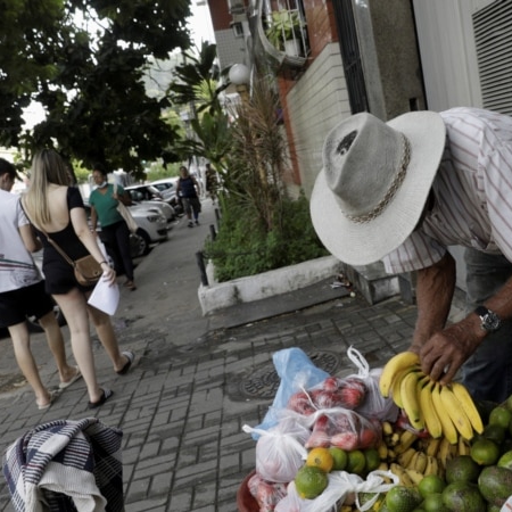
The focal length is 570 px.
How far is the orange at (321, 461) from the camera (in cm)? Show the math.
Edges: (305, 460), (333, 460)
Real span: about 9.2 cm
Apparent span = 333 - 305 = 28 px
Depth = focal length * real span / apparent span = 570 * 9.2 / 28 = 187.3 cm
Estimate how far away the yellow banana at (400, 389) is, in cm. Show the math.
Edges: (417, 368), (398, 406)
Real span: about 15.4 cm
Apparent span = sqrt((417 - 398)^2 + (406 - 368)^2) = 42 px
Depth = focal length * real span / apparent span = 570 * 15.4 / 42 = 209.0 cm
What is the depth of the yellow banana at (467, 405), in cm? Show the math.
Edges: (454, 383), (482, 433)
Real span: about 19.3 cm
Apparent span = sqrt((482 - 454)^2 + (433 - 383)^2) = 57 px
Depth = focal length * real span / apparent span = 570 * 19.3 / 57 = 193.0 cm
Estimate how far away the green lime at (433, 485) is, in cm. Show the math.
Edges: (417, 485), (446, 485)
Real span: about 9.0 cm
Apparent span = 446 - 417 = 29 px
Depth = focal length * real span / apparent span = 570 * 9.0 / 29 = 176.9 cm
